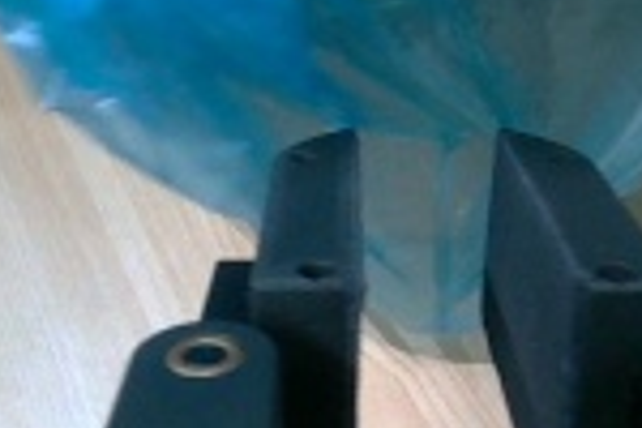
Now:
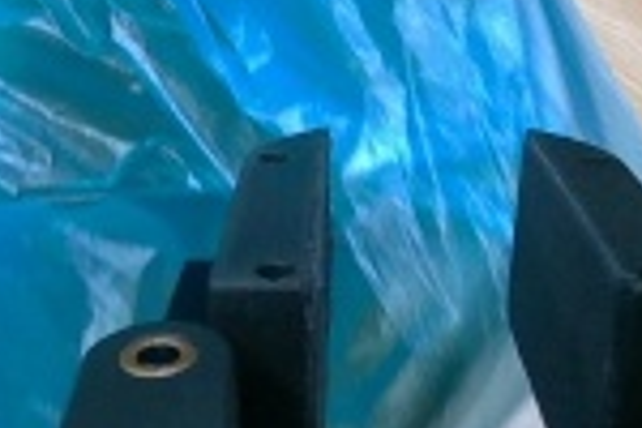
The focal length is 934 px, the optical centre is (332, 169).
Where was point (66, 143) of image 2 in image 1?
out of view
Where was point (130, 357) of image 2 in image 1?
on the gripper
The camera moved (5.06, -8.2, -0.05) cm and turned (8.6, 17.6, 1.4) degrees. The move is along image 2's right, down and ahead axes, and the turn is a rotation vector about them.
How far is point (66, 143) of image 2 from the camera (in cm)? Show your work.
Same point in image 1: out of view, so can't triangulate
Depth by eye ≈ 15.4 cm
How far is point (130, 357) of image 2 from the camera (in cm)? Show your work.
Same point in image 1: it moves with the camera, so can't triangulate
Depth by eye ≈ 7.0 cm
